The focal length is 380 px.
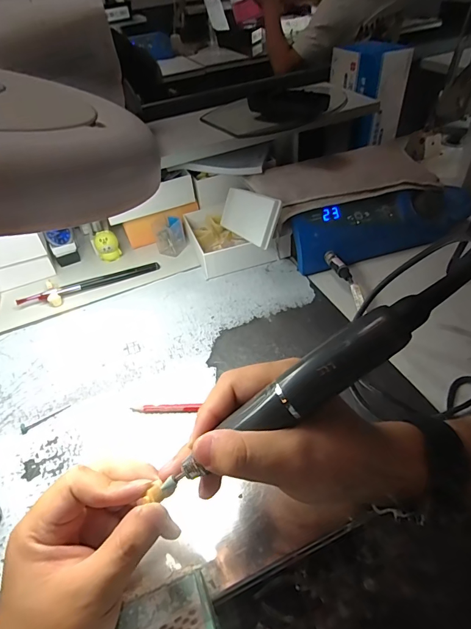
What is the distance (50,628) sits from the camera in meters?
0.191

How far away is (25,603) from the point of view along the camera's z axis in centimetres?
19.7

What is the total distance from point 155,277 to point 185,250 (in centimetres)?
7.1

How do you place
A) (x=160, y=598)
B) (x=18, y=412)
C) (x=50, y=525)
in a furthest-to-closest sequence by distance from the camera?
(x=18, y=412) > (x=160, y=598) > (x=50, y=525)

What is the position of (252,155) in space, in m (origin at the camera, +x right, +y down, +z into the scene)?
(0.026, -0.241, 0.572)

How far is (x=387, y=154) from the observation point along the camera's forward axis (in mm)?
591

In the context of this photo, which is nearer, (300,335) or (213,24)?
(300,335)

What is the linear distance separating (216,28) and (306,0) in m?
0.445

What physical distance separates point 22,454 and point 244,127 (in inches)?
21.68

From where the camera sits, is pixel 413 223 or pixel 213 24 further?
pixel 213 24

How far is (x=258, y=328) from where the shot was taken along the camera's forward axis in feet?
1.456

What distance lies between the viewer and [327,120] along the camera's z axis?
0.574 meters

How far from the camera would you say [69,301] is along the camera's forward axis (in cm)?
51.7

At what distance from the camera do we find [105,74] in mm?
521

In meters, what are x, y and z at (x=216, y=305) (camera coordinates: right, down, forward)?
(-0.024, -0.012, 0.479)

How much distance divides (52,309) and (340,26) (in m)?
1.346

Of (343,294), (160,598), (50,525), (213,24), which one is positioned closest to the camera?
(50,525)

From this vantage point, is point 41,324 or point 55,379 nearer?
point 55,379

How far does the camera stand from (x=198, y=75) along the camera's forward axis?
1482 millimetres

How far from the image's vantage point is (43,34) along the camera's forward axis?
47.3 cm

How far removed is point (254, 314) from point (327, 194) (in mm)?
188

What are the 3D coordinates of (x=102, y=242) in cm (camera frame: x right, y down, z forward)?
(-19.2, -10.4, 54.7)

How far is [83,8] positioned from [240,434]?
0.547 m
